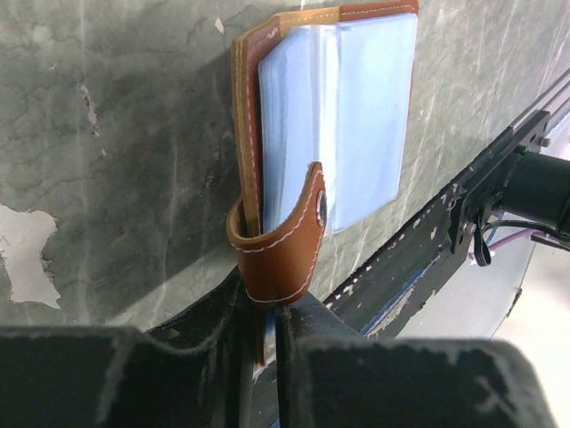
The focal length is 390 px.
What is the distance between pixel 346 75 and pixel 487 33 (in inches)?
6.61

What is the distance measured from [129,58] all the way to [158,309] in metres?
0.090

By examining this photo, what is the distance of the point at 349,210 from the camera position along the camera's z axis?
0.661 feet

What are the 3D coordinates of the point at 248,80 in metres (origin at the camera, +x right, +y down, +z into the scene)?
(-0.010, -0.038, 0.109)

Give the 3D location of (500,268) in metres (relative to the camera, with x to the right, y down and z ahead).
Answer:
(0.334, 0.085, 0.592)

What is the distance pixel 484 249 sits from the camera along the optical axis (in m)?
0.357

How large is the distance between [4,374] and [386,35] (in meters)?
0.178

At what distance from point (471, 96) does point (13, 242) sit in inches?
11.41

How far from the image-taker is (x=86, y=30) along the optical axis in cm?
9.8

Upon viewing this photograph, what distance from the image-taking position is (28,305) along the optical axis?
0.113 m

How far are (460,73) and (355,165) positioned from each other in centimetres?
12.6

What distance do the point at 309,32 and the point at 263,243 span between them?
0.086m

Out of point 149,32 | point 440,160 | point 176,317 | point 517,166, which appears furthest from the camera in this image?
point 517,166

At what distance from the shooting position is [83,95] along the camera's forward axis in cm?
10.3

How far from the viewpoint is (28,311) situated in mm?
113

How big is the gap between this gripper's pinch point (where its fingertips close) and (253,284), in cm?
5.0

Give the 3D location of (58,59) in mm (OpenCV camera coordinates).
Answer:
(-57, -39, 96)

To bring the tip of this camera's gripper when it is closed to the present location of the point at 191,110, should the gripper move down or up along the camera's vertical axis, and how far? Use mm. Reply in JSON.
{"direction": "up", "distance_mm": 53}

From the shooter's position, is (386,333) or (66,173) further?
(386,333)

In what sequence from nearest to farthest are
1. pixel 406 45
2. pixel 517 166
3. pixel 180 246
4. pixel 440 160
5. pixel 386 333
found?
1. pixel 180 246
2. pixel 406 45
3. pixel 440 160
4. pixel 386 333
5. pixel 517 166

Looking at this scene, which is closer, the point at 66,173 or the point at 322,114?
the point at 66,173

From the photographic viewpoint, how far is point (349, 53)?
6.10 inches

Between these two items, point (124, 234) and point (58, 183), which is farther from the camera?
point (124, 234)

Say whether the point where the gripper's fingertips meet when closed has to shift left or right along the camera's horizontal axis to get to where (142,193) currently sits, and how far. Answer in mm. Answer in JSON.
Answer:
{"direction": "left", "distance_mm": 40}

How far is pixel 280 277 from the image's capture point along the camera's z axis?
0.097 meters

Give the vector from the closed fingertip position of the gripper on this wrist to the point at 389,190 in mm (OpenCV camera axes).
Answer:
(68, -32, 76)

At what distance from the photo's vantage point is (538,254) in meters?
0.885
